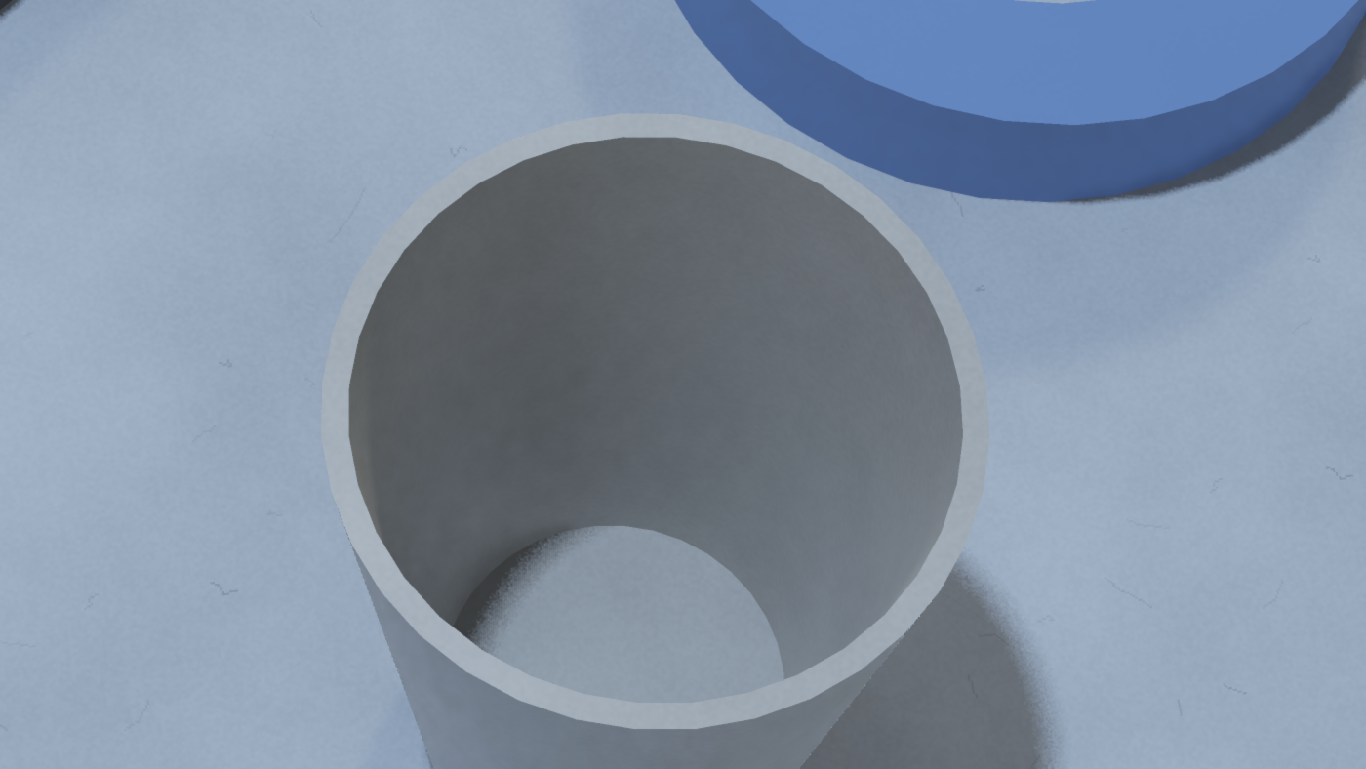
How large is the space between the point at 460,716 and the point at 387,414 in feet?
0.121

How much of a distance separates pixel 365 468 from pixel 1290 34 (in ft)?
0.550

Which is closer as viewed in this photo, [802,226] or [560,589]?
[802,226]

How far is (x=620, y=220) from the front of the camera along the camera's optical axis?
44.8cm

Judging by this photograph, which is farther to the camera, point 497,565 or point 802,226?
point 497,565

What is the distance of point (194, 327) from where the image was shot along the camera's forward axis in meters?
0.527

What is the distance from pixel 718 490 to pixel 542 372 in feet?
0.120

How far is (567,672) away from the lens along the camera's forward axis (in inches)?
19.91

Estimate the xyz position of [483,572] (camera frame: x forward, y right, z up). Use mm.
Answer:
(508, -27, -25)

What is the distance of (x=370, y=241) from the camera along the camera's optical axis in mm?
534

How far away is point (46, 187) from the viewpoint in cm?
53.4

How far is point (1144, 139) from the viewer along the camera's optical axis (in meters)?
0.529

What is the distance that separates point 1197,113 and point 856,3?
5.0cm

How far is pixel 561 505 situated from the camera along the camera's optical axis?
1.664ft

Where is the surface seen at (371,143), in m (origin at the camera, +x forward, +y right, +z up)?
(0.540, -0.045, 0.034)

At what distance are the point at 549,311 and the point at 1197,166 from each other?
126mm

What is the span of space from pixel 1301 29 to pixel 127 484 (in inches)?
6.90

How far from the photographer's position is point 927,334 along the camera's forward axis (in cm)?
43.1

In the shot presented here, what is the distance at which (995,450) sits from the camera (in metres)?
0.527

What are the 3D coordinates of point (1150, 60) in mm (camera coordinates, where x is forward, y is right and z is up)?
(526, 65, 45)
